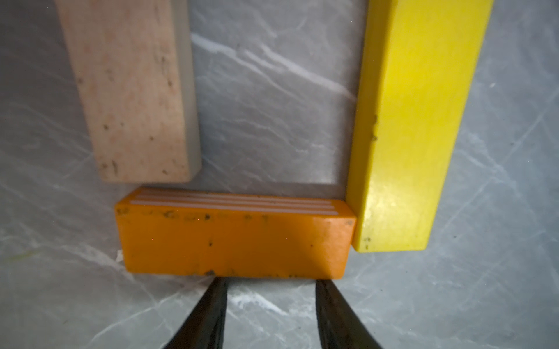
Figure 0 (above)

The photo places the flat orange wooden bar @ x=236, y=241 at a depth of 7.2 cm.
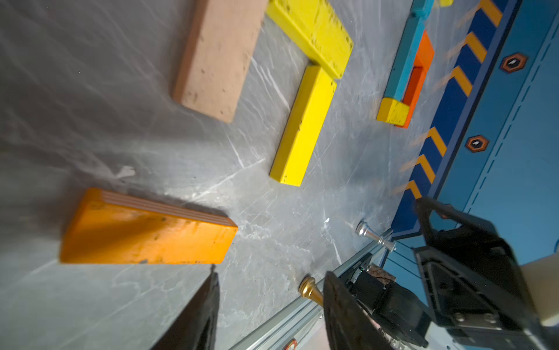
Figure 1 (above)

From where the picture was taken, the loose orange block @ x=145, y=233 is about 10.1 cm away.
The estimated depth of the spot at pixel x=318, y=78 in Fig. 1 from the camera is 14.9 cm.
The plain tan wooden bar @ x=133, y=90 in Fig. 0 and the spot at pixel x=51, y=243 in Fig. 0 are 8.1 cm apart.
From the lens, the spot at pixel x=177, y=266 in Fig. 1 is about 13.5 cm away.
